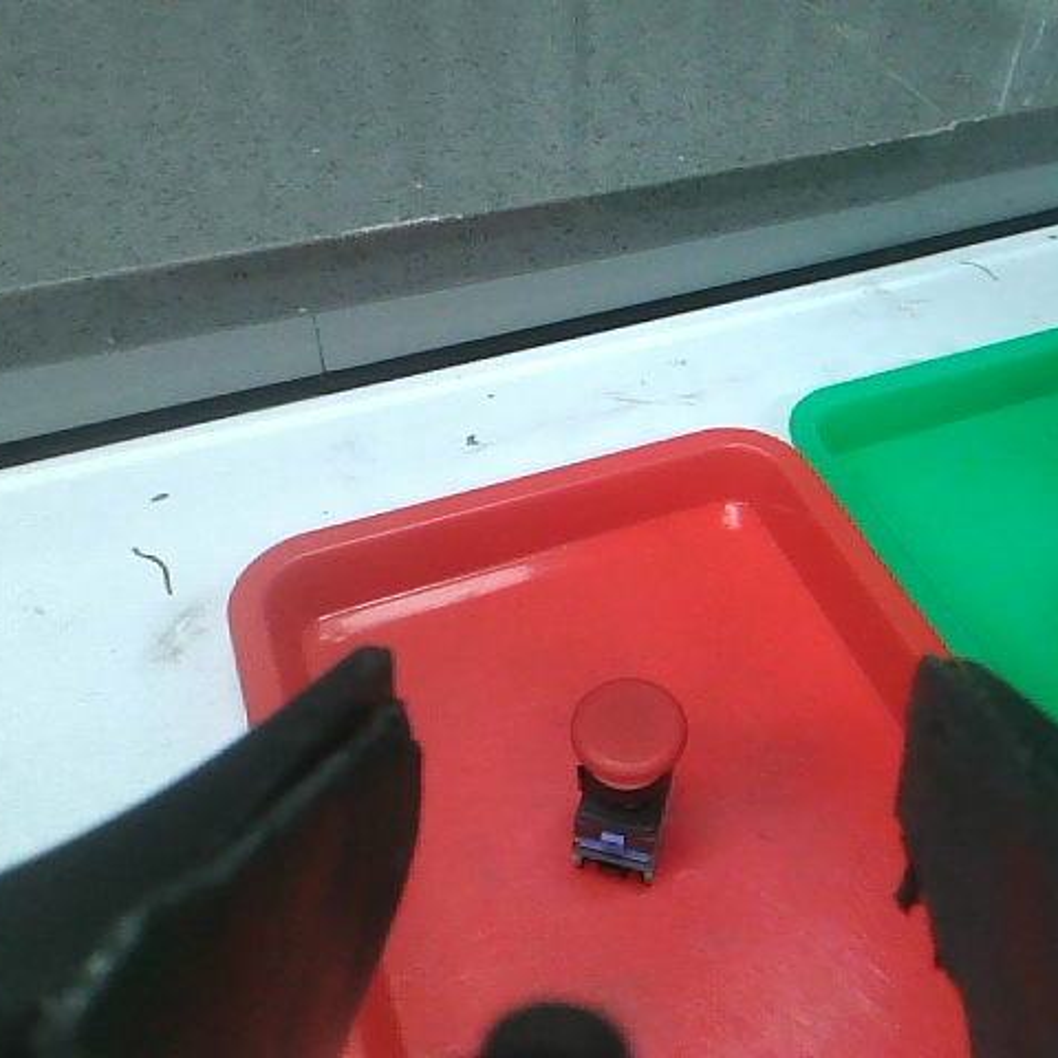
### Width across the red button, please.
Approximately 37 millimetres.

### Please report the distance between the lens and the red button.
Approximately 349 millimetres.

